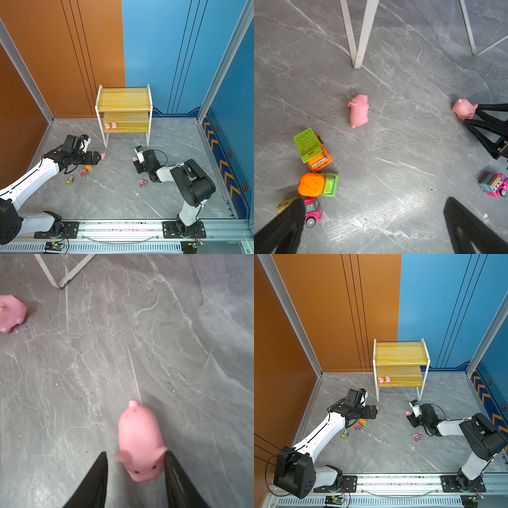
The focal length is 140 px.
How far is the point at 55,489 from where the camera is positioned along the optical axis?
0.377ft

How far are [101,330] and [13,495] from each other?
156 millimetres

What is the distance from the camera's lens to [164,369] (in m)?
0.134

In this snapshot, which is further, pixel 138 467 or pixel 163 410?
pixel 163 410

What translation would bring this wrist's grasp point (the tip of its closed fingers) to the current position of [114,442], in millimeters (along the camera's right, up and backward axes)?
(-15, 1, -23)

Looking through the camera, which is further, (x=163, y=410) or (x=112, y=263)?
(x=112, y=263)

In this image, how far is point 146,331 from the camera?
0.506 feet

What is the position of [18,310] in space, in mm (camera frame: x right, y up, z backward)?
(-131, 80, -178)

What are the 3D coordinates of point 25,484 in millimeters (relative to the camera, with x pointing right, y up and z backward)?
(-79, -76, -120)

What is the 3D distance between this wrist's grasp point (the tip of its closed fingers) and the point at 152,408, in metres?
0.041

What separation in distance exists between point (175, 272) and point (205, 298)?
2.28 inches

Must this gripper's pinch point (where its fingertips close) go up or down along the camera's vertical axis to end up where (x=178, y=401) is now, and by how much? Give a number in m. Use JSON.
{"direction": "up", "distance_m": 0.031}

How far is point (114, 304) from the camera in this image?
0.178 metres

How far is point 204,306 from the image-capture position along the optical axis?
6.02 inches

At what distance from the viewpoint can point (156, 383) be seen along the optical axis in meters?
0.131

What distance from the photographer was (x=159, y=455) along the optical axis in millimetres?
86

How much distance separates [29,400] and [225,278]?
25.6cm

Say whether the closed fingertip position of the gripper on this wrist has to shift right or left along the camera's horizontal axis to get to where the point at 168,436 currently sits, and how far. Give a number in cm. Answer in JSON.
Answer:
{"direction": "right", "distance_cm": 2.8}

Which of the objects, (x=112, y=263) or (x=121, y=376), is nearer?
(x=121, y=376)

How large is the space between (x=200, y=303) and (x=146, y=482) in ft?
0.577

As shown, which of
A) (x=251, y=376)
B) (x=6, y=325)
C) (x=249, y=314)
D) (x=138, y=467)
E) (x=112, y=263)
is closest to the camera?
(x=138, y=467)

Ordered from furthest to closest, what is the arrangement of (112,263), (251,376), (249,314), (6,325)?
(112,263) > (6,325) > (249,314) > (251,376)

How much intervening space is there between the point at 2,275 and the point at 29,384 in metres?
0.223

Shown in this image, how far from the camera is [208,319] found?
5.75 inches

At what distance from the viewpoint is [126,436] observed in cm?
9.4

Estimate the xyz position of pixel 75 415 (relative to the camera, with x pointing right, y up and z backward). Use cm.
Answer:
(-4.6, -2.9, -13.4)

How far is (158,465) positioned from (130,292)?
0.599ft
